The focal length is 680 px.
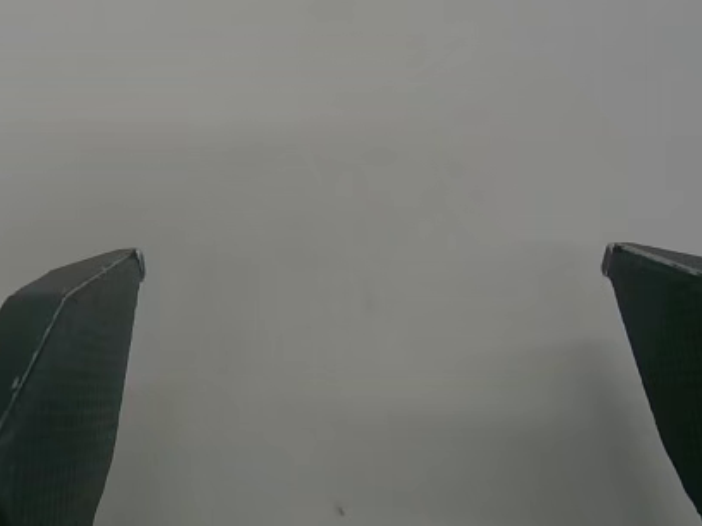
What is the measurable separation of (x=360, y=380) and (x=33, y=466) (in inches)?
2.37

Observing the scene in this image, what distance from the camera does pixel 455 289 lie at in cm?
12.0

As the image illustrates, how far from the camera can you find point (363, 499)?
4.12 inches

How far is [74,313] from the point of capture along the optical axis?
73 mm

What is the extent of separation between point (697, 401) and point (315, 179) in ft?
0.251

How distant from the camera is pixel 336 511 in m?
0.104

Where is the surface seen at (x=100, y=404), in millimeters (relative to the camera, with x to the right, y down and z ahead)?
(-30, 17, 81)

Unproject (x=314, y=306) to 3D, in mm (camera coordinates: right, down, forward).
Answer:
(-7, 8, 121)

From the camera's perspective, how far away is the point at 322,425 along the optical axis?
111 mm

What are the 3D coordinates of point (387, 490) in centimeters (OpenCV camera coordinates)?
(0.5, 3.4, 10.5)

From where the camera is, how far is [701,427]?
3.25 inches

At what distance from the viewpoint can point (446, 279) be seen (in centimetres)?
12.1

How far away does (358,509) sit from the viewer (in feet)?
0.341

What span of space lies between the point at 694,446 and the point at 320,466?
0.052 metres

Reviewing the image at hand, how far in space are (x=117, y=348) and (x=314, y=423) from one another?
36mm

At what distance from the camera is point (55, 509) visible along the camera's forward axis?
66 mm
